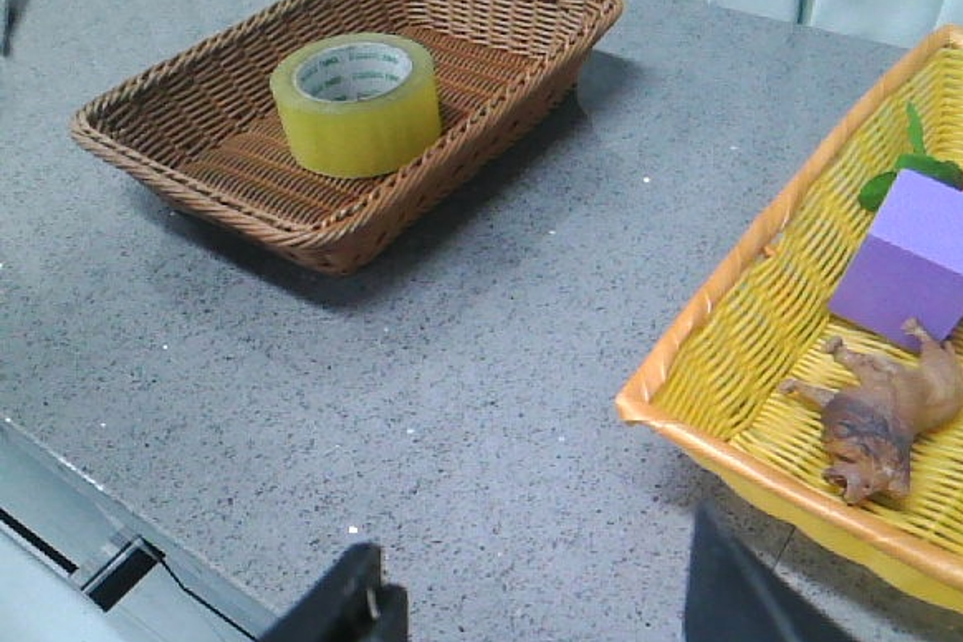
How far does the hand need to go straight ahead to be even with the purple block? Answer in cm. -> 29.2
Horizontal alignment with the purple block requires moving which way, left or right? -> right
